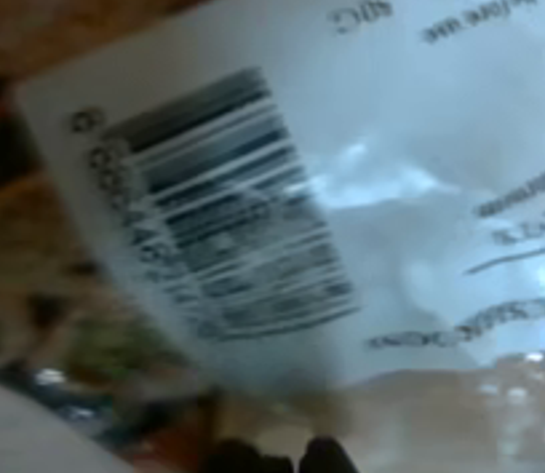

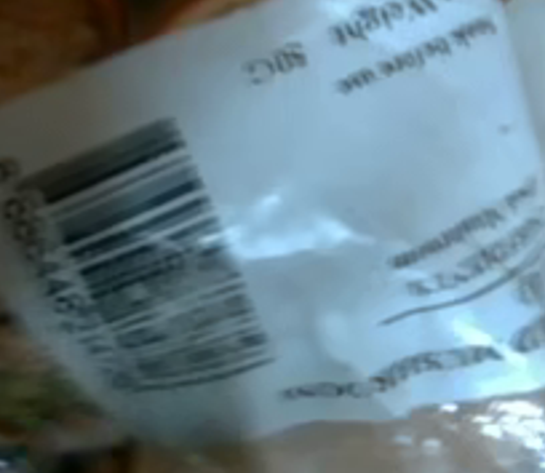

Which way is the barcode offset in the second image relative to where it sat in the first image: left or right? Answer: left
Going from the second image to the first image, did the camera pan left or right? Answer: left
